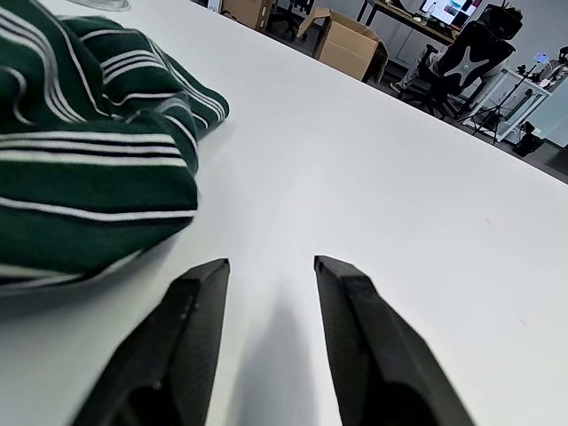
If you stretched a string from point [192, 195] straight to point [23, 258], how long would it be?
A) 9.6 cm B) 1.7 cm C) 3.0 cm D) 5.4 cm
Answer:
D
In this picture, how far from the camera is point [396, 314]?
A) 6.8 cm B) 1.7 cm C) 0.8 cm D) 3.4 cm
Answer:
A
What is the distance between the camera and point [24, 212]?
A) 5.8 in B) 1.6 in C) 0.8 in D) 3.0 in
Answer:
D
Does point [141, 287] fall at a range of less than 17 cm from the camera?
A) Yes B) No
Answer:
A
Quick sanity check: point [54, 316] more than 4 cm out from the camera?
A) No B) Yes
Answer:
B
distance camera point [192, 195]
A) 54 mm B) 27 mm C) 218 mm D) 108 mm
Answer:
D
